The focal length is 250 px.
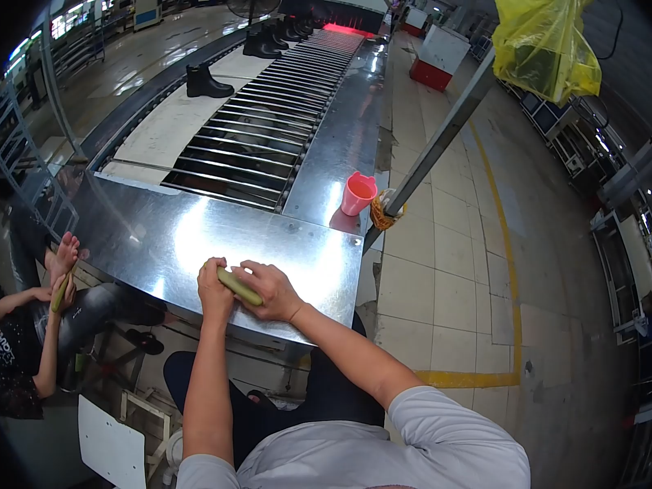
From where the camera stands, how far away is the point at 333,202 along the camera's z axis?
2.274 feet

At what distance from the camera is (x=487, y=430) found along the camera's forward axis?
0.591 ft

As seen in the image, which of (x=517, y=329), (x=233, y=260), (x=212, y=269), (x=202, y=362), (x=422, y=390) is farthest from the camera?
(x=517, y=329)

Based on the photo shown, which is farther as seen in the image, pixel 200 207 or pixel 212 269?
pixel 200 207

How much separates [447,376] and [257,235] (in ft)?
4.57

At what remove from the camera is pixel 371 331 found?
4.272ft

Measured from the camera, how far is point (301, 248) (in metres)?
0.61

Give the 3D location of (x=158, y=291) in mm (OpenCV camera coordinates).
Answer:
(-392, 103, 477)

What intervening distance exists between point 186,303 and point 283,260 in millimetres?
251

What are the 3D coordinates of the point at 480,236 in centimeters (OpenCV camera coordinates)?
(131.4, -7.4, 183.8)

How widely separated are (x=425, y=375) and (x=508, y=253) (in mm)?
1367

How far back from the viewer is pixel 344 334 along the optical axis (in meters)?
0.44

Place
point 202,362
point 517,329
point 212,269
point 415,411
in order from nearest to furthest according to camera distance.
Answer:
point 415,411
point 202,362
point 212,269
point 517,329

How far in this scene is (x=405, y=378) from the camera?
0.36 metres

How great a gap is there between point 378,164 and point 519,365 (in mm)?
2012

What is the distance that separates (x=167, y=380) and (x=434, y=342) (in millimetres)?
1389

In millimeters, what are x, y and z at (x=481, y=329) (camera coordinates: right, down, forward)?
(1092, 600, 1446)

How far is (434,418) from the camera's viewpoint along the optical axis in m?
0.25

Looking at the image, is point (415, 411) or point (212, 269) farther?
point (212, 269)

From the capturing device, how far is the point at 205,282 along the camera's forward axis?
1.481 ft

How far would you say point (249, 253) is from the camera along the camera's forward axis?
0.57 m

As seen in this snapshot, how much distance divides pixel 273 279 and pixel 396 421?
0.34 metres

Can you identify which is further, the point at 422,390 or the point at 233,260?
the point at 233,260
